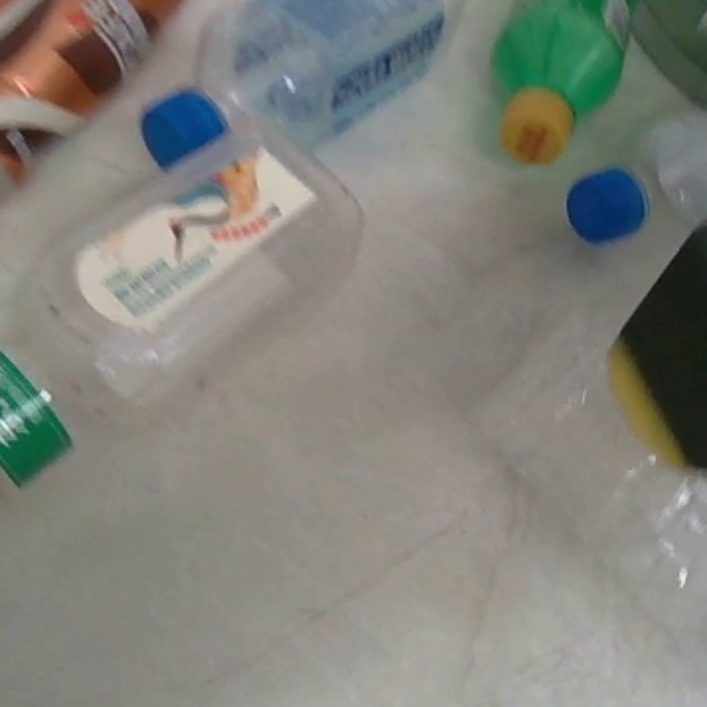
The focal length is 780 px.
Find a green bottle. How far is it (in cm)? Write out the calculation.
Pixel: (561, 44)
Edges: (505, 26), (622, 55)
Size in the image = √((622 - 505)² + (55 - 26)²) = 121 px
Actual size ≈ 5.5 cm
Depth = focal length × actual size / size in the image = 780 × 5.5 / 121 = 35.5 cm
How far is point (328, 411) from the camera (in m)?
0.277
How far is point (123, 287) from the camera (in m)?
0.218
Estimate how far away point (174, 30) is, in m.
0.369
